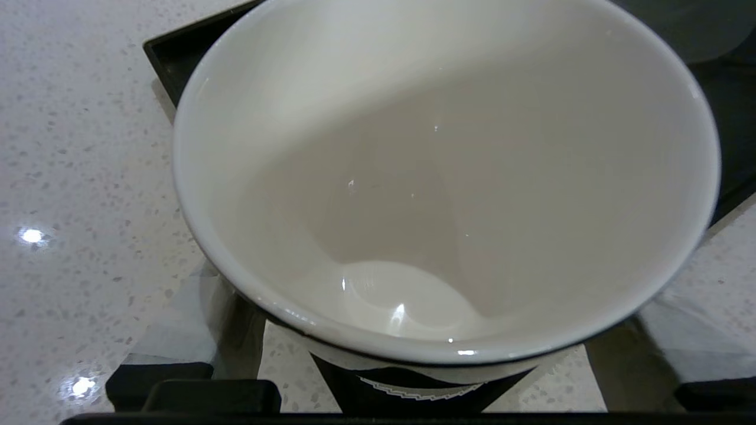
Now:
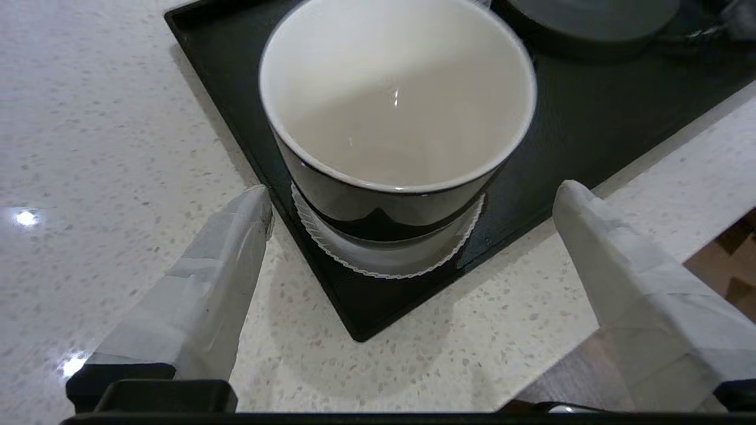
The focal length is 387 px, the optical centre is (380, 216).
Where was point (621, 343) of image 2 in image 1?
on the gripper
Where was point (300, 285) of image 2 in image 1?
[308, 387]
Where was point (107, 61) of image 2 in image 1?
[78, 100]
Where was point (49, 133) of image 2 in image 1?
[4, 190]
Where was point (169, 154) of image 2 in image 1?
[148, 215]
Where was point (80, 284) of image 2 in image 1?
[29, 391]
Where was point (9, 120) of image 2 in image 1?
out of view
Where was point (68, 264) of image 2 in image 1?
[15, 363]
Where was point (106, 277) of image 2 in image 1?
[63, 379]
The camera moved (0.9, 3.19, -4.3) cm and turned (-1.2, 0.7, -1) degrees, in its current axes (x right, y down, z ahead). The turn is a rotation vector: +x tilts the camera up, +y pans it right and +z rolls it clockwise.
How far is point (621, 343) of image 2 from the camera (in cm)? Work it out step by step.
Match in image 1: it moves with the camera, so can't triangulate
Depth ≈ 9.8 cm
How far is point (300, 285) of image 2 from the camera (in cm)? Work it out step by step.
Match in image 1: (308, 387)
Lens distortion: small
Without the rotation = (308, 387) rotated by (1.2, -0.7, 1) degrees = (301, 376)
Parallax in y = 376 - 285 = 91 px
Pixels from centre = 376 - 216 = 160 px
Depth = (focal length * move down - pixels from centre * move ahead) / parallax = (387 * 3.19 - 160 * (-4.3)) / 91 = (1234.53 - (-688)) / 91 = 1922.53 / 91 = 21.1 cm
